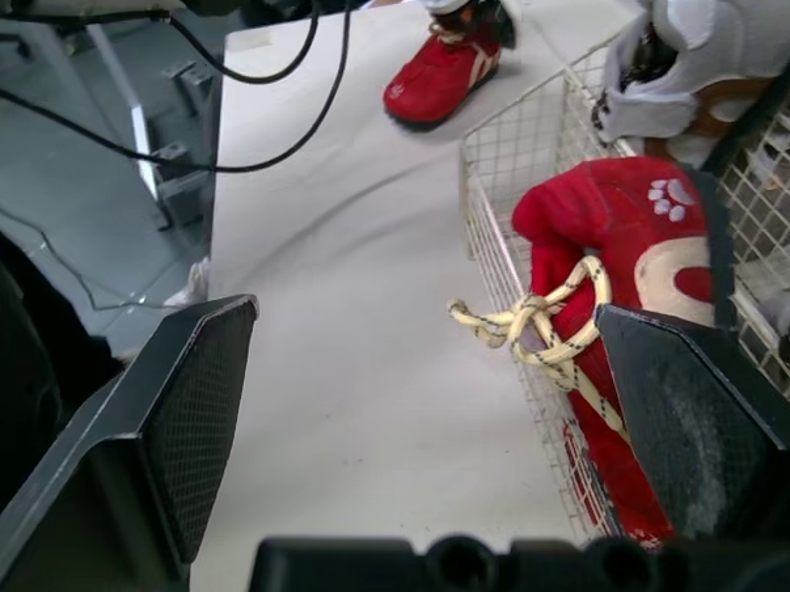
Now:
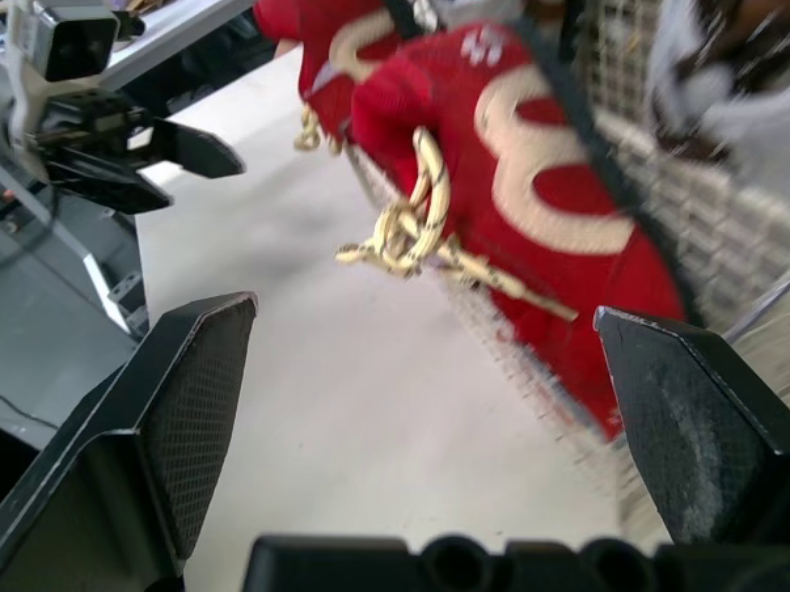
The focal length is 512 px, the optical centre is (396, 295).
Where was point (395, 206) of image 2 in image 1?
[535, 302]
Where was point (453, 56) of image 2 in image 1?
[639, 199]
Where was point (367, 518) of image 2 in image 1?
[378, 508]
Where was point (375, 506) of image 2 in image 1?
[388, 500]
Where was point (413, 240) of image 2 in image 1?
[544, 343]
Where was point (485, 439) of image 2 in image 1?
[501, 480]
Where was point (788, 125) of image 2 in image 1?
out of view
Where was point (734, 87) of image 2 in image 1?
out of view
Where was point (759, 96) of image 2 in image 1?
out of view
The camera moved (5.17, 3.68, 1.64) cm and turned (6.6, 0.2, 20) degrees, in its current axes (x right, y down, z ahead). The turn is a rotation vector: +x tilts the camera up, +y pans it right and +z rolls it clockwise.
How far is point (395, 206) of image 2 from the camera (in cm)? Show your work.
Same point in image 1: (535, 302)
Lens distortion: small
With the camera's turn undone = (535, 302) rotated by (-6.6, -0.2, -20) degrees = (538, 312)
Parallax in x = 538 − 395 = 143 px
Pixels from centre = 538 − 396 = 142 px
Depth = (focal length × move right − pixels from centre × move ahead) / parallax = (512 × 5.17 − 142 × 1.64) / 143 = (2647.04 − 232.88) / 143 = 2414.16 / 143 = 16.9 cm
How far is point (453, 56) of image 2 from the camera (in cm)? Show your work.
Same point in image 1: (639, 199)
Lens distortion: small
With the camera's turn undone = (639, 199) rotated by (-6.6, -0.2, -20) degrees = (595, 183)
Parallax in x = 595 − 453 = 142 px
Pixels from centre = 595 − 396 = 199 px
Depth = (focal length × move right − pixels from centre × move ahead) / parallax = (512 × 5.17 − 199 × 1.64) / 142 = (2647.04 − 326.36) / 142 = 2320.68 / 142 = 16.3 cm
